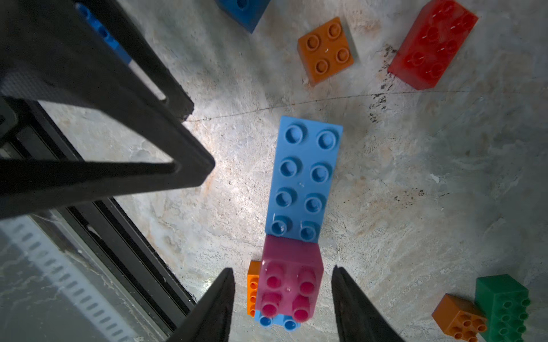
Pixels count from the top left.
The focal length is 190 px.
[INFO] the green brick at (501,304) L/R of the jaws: right
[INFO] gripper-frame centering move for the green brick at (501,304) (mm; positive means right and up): (219, -109)
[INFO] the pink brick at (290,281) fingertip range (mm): 8
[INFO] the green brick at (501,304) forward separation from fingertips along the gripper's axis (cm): 5.3
